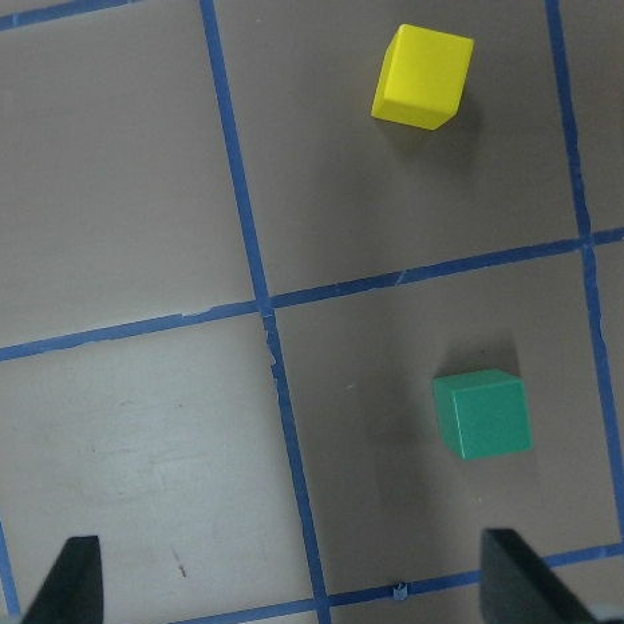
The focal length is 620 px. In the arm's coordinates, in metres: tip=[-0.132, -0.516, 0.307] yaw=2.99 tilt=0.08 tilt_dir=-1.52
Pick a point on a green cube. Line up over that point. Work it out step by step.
Green cube: pixel (482, 411)
Where the gripper would land: (264, 383)
Offset right in the picture: about 0.147 m
Offset up in the picture: about -0.016 m
Picture right, in the arm's axes = (cos(yaw), sin(yaw)) = (cos(2.99), sin(2.99)) = (-0.989, 0.151)
Picture up, in the arm's axes = (-sin(yaw), cos(yaw)) = (-0.151, -0.989)
Move = offset right * picture right + offset up * picture up = 0.147 * (-0.989, 0.151) + (-0.016) * (-0.151, -0.989) = (-0.143, 0.038) m
Goal = tip + move = (-0.132, -0.516) + (-0.143, 0.038) = (-0.275, -0.478) m
Distance to move = sqrt((-0.143)^2 + 0.038^2) = 0.148 m
Lined up already (within 0.02 m)? 0.148 >= 0.02, so no
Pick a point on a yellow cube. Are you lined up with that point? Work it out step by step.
Yellow cube: pixel (426, 63)
Where the gripper would land: (264, 383)
Offset right in the picture: about 0.107 m
Offset up in the picture: about 0.214 m
Picture right, in the arm's axes = (cos(yaw), sin(yaw)) = (cos(2.99), sin(2.99)) = (-0.989, 0.151)
Picture up, in the arm's axes = (-sin(yaw), cos(yaw)) = (-0.151, -0.989)
Move = offset right * picture right + offset up * picture up = 0.107 * (-0.989, 0.151) + 0.214 * (-0.151, -0.989) = (-0.138, -0.195) m
Goal = tip + move = (-0.132, -0.516) + (-0.138, -0.195) = (-0.270, -0.711) m
Distance to move = sqrt((-0.138)^2 + (-0.195)^2) = 0.239 m
Lined up (within 0.02 m)? 0.239 >= 0.02, so no
